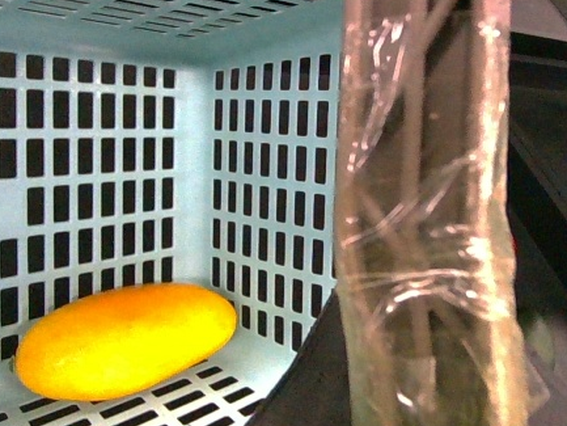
how wide would u say the smooth yellow-orange mango is
(in centimetres) Roughly is fine.

Approximately 6 cm

How far from the camera would you say the smooth yellow-orange mango is in centimetres? Roughly is fine.

Approximately 30 cm

